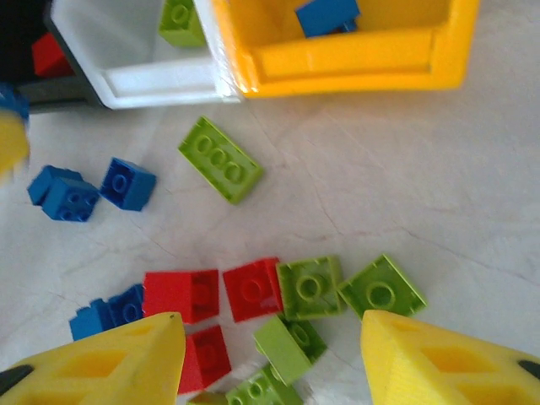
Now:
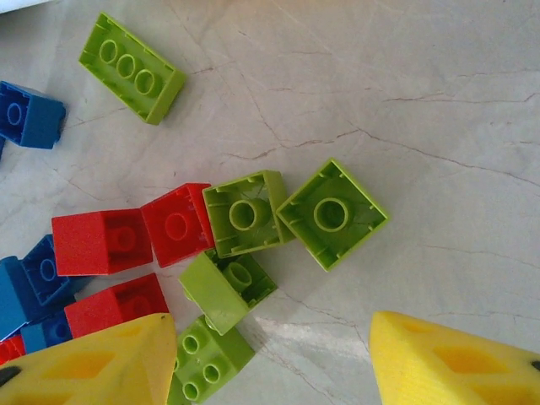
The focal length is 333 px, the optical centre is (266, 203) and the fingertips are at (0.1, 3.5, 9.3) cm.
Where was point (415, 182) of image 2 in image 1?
[446, 275]
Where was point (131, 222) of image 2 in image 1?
[207, 281]
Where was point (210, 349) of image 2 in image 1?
[269, 396]
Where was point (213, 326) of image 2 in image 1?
[279, 377]
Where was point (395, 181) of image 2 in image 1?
[430, 273]
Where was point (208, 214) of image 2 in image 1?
[280, 284]
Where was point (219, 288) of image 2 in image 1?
[287, 345]
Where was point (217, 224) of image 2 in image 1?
[285, 293]
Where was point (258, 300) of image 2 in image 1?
[316, 358]
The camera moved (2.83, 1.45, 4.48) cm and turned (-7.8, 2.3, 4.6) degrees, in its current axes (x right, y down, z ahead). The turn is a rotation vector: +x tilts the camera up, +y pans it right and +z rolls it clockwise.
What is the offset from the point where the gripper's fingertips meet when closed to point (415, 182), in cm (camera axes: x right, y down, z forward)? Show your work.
Same point in image 1: (446, 275)
Lens distortion: small
Corrected for the turn = (446, 275) rotated by (7.8, -2.3, -4.6) degrees = (429, 214)
Shift in y = 214 − 182 = 32 px
Pixels from centre = 214 − 203 = 11 px
Depth = (focal length × move down − pixels from centre × move ahead) / shift = (333 × 1.45 − 11 × 4.48) / 32 = (482.85 − 49.28) / 32 = 433.57 / 32 = 13.5 cm
Right of the camera = (x − centre x) × depth / focal length = (415 − 266) × 13.5 / 333 = 6.0 cm
Down from the camera = (y − centre y) × depth / focal length = (182 − 203) × 13.5 / 333 = -0.9 cm
From the fingertips = (right, down, depth) − fingertips = (6.0, -0.9, 13.5) − (0.1, 3.5, 9.3) = (5.9, -4.4, 4.2) cm
Would closing now pinch that exact spot? no
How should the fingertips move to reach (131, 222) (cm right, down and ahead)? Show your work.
Same point in image 1: (207, 281)
Lens distortion: small
Corrected for the turn = (207, 281) rotated by (7.8, -2.3, -4.6) degrees = (199, 240)
Shift in x = 199 − 131 = 68 px
Pixels from centre = 199 − 266 = -67 px
Depth = (focal length × move right − pixels from centre × move ahead) / shift = (333 × 2.83 − (-67) × 4.48) / 68 = (942.39 − (-300.16)) / 68 = 1242.55 / 68 = 18.3 cm
Right of the camera = (x − centre x) × depth / focal length = (131 − 266) × 18.3 / 333 = -7.4 cm
Down from the camera = (y − centre y) × depth / focal length = (222 − 203) × 18.3 / 333 = 1.0 cm
From the fingertips = (right, down, depth) − fingertips = (-7.4, 1.0, 18.3) − (0.1, 3.5, 9.3) = (-7.5, -2.5, 9.0) cm
Would closing now pinch that exact spot? no
